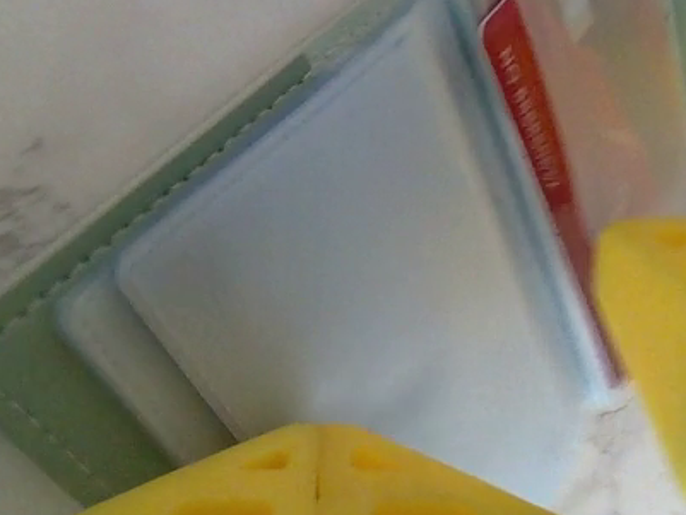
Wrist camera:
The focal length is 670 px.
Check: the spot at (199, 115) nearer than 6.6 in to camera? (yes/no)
Yes
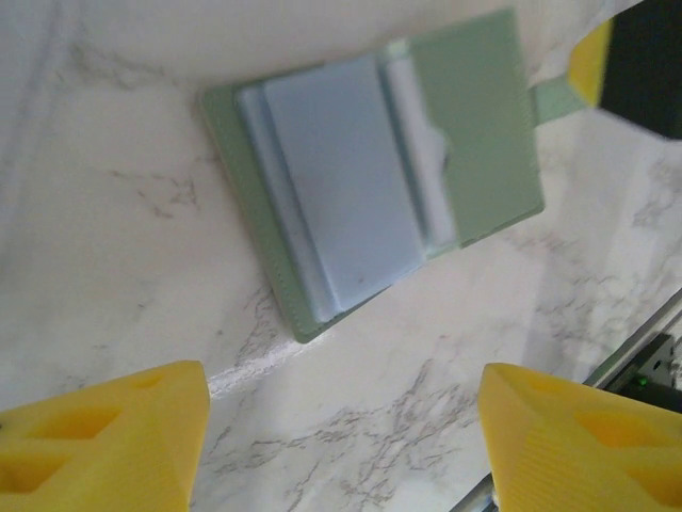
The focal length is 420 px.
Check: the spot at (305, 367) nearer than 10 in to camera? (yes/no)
Yes
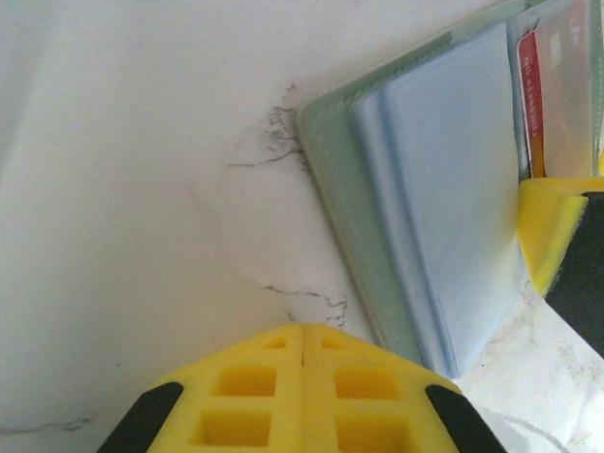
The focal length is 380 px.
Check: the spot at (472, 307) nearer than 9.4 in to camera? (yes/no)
Yes
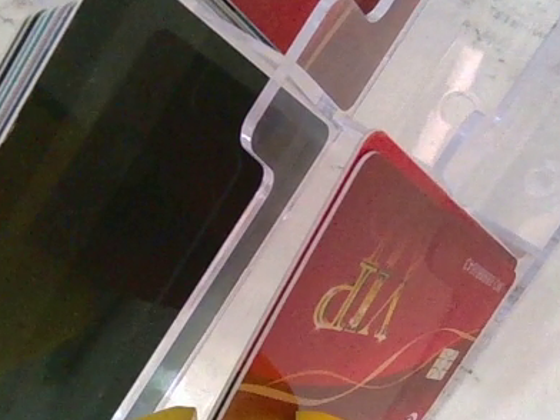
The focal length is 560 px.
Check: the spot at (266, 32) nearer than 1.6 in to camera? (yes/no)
No
